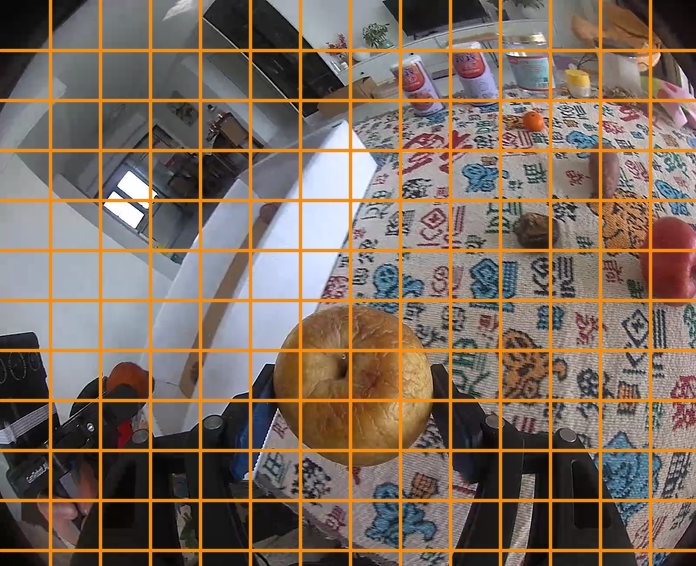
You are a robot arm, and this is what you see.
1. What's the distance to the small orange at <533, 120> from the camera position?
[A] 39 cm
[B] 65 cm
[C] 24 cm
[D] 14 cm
C
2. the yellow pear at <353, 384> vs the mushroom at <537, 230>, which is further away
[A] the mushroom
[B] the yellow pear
A
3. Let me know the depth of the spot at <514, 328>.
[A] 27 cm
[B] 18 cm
B
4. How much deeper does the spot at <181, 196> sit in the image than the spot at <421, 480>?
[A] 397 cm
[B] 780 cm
A
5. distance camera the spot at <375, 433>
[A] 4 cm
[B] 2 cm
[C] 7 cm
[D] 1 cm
C
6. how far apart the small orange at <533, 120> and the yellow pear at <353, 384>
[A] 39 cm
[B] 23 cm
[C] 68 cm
A
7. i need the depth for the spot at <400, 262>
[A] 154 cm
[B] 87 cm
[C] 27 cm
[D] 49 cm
C
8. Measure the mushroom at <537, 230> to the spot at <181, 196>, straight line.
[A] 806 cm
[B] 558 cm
B
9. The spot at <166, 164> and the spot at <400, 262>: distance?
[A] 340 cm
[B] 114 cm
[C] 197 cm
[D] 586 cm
D
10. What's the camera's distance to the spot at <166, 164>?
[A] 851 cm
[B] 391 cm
B
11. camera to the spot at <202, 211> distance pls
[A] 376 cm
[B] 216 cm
A
